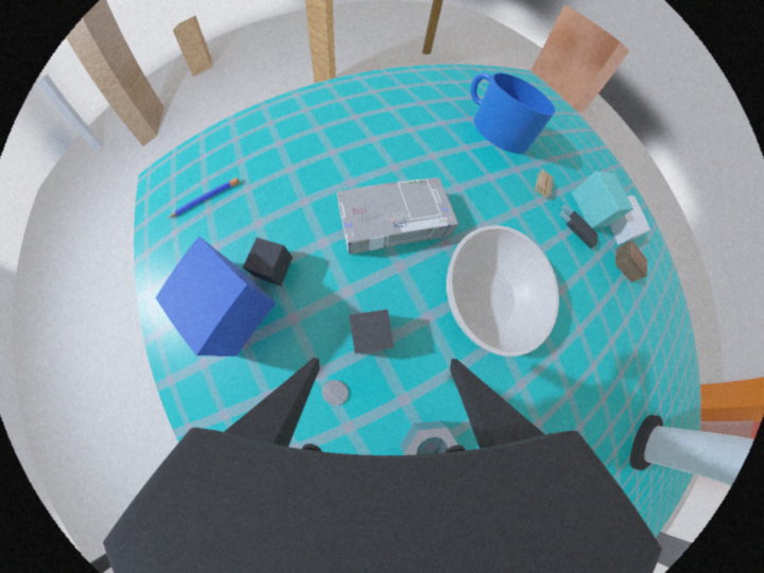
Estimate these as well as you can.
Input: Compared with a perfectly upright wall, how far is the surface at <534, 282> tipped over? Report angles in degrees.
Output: 30
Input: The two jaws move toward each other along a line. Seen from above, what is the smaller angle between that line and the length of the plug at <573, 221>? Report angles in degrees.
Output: 35
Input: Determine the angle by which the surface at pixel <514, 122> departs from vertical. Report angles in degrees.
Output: 0
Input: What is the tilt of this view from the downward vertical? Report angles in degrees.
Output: 15
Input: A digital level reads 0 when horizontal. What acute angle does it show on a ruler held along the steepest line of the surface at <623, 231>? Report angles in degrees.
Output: 90
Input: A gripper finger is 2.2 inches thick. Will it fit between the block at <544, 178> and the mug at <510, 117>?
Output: No
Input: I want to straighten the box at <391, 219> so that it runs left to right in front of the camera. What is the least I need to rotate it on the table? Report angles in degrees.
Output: 14
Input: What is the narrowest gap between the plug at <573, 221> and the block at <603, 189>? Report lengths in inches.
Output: 0.4
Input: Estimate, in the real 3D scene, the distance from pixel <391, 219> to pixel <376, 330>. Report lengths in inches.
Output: 3.6
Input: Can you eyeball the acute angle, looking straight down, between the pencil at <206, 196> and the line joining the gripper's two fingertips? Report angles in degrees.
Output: 23
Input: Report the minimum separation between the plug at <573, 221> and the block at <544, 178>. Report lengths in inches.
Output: 0.9
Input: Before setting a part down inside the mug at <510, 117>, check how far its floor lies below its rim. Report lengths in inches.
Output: 2.8
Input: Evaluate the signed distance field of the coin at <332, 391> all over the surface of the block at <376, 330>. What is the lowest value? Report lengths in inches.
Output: 1.0
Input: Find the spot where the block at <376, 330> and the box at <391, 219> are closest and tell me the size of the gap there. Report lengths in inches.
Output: 2.2
